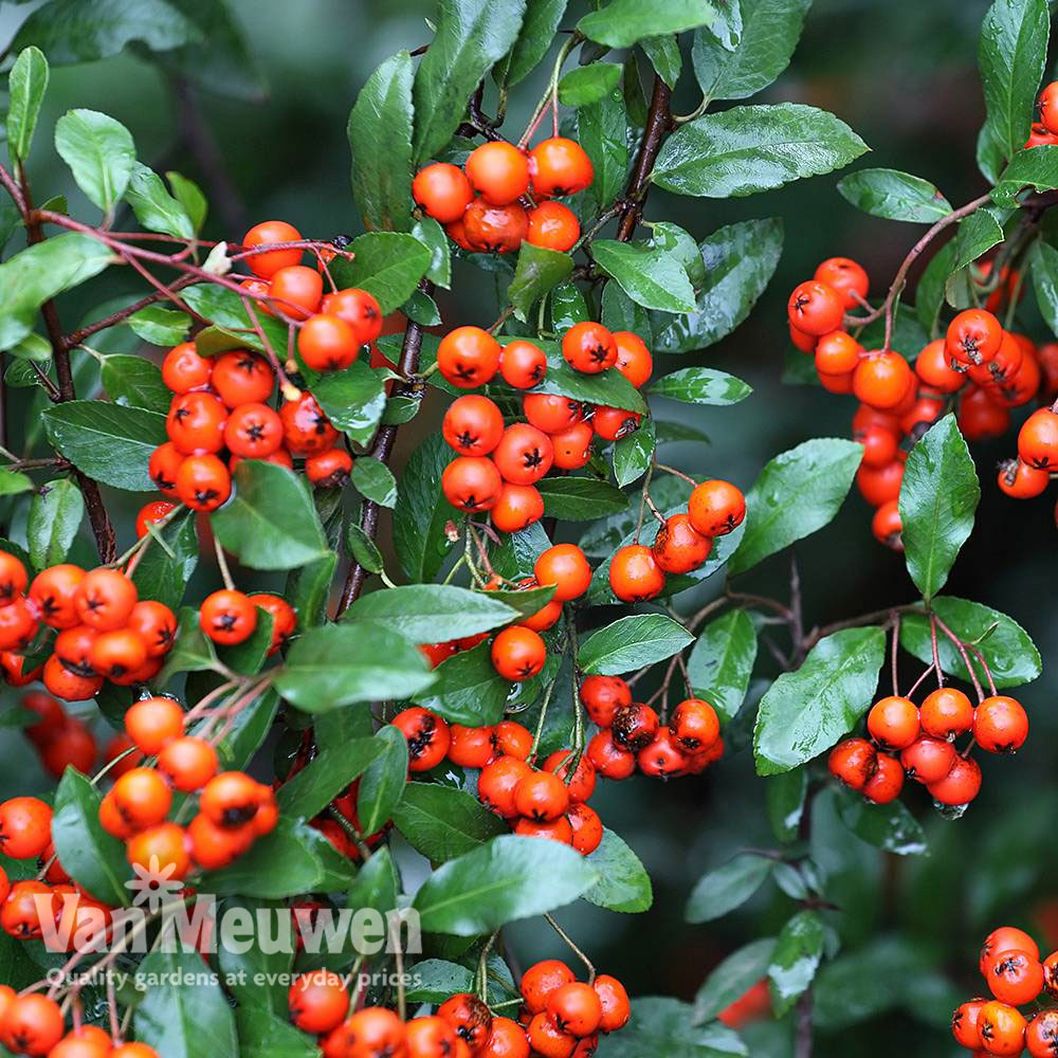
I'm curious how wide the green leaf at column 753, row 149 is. Close to 1.2 centimeters.
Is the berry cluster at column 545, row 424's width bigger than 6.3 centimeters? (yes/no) no
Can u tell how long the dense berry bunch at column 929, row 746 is My estimate is 2.8 centimeters.
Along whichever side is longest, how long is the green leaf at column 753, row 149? Roughly 2.9 centimeters at its longest.
